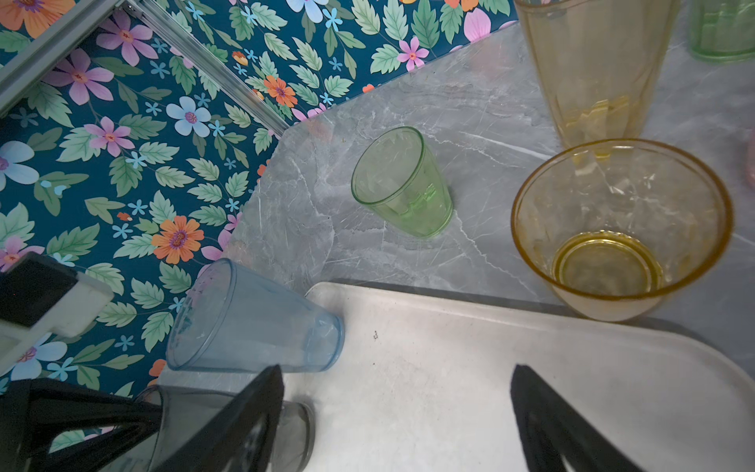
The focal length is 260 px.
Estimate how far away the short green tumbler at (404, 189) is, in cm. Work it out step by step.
Actual span ≈ 7.1 cm
Edges: (385, 219), (430, 151)
Span in pixels = √((430 − 385)² + (219 − 151)²) = 82 px
Distance from the camera = focal length × actual span / span in pixels = 260 × 7.1 / 82 = 22.5 cm
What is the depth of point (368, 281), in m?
0.320
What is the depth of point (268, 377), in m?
0.085
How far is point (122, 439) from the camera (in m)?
0.198
